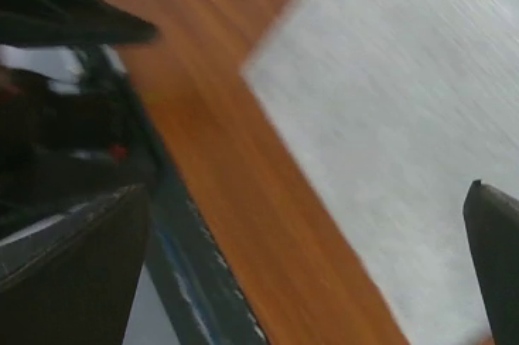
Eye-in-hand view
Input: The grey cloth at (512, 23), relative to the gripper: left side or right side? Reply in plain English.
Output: The answer is right.
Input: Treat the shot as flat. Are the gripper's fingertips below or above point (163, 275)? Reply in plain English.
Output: In the shot, the gripper's fingertips are above point (163, 275).
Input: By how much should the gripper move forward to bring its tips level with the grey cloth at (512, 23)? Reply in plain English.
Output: 142 mm ahead.
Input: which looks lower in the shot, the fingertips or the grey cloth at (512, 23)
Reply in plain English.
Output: In the shot, the fingertips appear lower than the grey cloth at (512, 23).
